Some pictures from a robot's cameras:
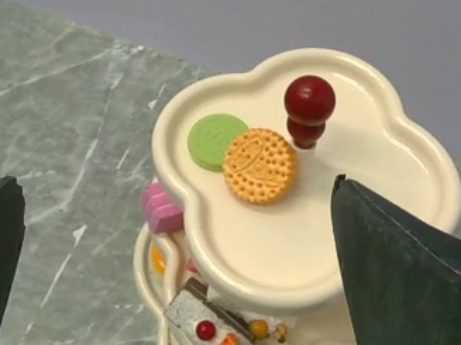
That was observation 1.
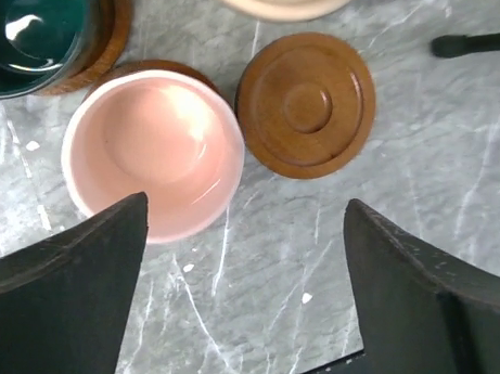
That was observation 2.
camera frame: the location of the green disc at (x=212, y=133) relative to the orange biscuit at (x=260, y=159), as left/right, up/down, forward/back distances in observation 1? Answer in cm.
Left by 2.9 centimeters / up by 1.6 centimeters / forward by 3.4 centimeters.
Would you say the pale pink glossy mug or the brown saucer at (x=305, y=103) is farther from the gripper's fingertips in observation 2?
The brown saucer.
